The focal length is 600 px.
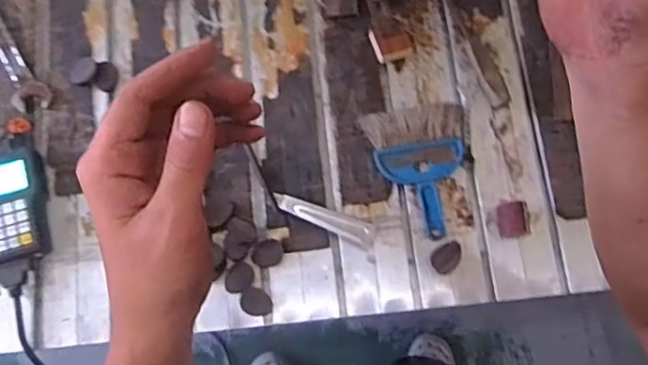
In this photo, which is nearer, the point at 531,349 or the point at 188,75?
the point at 188,75

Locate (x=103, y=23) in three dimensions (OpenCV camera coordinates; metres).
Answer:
(-0.331, -0.238, 0.894)

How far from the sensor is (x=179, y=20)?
0.898m

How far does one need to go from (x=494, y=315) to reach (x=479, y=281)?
77.6 cm

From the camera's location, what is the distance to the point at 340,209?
82.9cm

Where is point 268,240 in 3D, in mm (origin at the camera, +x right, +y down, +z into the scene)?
(-76, 79, 812)

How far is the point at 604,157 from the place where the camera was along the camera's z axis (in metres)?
0.307

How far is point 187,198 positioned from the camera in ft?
0.892

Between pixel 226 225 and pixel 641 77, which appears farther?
pixel 226 225

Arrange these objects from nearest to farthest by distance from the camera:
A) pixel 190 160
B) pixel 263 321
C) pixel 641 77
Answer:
pixel 641 77 → pixel 190 160 → pixel 263 321

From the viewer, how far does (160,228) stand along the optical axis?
26.8 centimetres

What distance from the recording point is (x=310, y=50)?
0.886 meters

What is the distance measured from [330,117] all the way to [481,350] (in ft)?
3.041

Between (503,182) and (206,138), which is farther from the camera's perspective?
(503,182)

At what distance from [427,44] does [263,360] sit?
89.7 cm

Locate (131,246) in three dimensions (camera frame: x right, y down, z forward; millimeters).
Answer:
(-88, 29, 273)

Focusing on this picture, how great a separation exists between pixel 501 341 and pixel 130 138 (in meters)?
1.406

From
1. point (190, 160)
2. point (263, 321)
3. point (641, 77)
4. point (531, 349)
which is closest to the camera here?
point (641, 77)

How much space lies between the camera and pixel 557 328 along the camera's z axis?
4.813 ft

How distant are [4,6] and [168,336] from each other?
31.13 inches

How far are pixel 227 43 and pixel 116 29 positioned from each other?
16.8cm

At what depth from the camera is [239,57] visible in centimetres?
88.3

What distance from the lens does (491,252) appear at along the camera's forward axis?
81.5 centimetres
